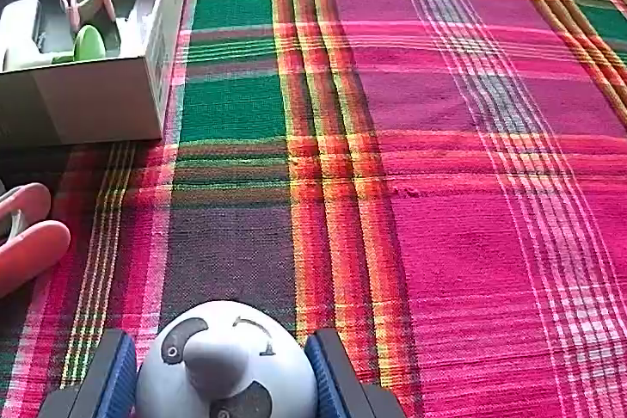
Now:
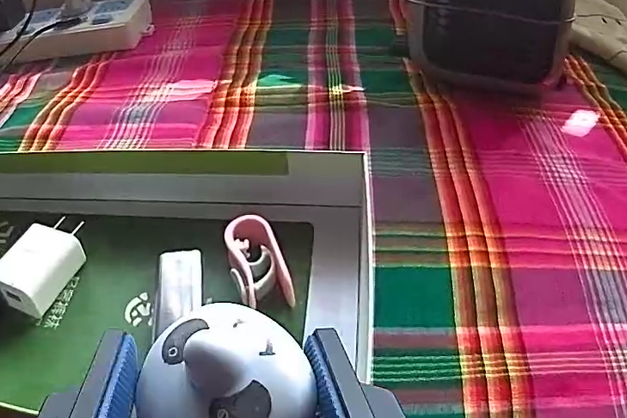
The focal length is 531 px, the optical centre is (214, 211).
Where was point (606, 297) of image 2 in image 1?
[438, 5]
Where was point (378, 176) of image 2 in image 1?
out of view
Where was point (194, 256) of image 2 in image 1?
[32, 2]
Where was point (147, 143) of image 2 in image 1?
out of view
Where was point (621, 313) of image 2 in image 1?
[457, 19]
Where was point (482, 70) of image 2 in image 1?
out of view
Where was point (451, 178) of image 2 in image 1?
out of view
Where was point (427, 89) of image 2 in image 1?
out of view
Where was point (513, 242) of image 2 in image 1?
out of view
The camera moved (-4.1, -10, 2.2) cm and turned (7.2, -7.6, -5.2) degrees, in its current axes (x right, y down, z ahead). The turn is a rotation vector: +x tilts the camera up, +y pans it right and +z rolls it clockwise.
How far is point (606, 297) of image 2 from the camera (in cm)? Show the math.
Match in image 1: (438, 5)
Lens distortion: too large to triangulate
Depth ≈ 19.8 cm
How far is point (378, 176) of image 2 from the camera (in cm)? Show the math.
Match in image 1: out of view, so can't triangulate
Depth ≈ 28.2 cm
